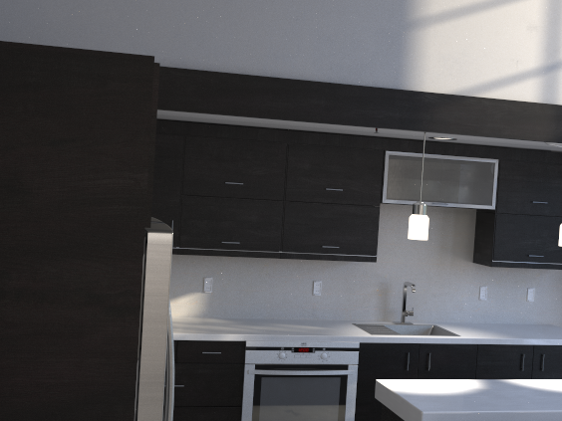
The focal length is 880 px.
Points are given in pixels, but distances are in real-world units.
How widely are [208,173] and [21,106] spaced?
4042 millimetres

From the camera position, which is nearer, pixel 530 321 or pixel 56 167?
pixel 56 167

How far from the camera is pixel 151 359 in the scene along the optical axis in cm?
217

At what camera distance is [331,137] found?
247 inches

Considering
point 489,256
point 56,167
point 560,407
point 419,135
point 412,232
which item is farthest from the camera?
point 489,256

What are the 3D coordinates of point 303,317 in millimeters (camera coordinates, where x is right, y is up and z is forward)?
(170, -810, 6640)

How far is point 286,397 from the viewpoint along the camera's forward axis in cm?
592

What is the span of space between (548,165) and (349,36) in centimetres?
303

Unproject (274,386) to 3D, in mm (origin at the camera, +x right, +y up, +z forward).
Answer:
(-41, -1177, 5899)

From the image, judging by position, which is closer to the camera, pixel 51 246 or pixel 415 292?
pixel 51 246

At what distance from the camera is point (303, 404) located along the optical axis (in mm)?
5946

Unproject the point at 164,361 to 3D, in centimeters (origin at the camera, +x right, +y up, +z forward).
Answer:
(-28, -37, 218)

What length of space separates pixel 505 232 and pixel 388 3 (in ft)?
9.48

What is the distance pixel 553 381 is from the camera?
453 centimetres

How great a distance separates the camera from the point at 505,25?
439 centimetres

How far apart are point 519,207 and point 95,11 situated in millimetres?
3848

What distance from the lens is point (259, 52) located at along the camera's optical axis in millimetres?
4125

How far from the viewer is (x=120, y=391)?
214 cm

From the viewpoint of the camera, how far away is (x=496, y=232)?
21.6 ft

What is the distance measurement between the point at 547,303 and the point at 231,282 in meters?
2.60

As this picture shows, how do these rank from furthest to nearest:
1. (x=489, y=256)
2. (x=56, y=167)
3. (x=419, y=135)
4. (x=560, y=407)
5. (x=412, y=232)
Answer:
(x=489, y=256) → (x=419, y=135) → (x=412, y=232) → (x=560, y=407) → (x=56, y=167)

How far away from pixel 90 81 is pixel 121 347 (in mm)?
636

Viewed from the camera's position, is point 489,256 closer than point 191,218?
No
